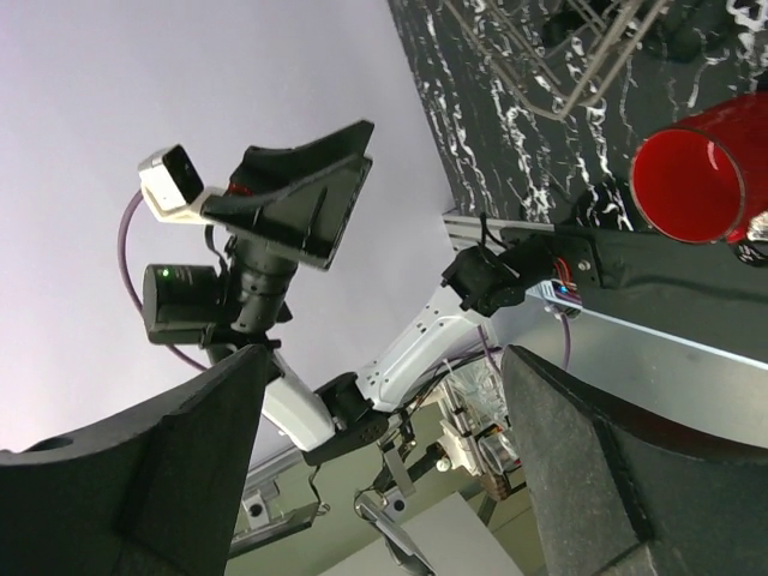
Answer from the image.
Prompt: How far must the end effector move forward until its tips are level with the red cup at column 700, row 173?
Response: 0.23 m

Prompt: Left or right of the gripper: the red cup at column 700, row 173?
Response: right

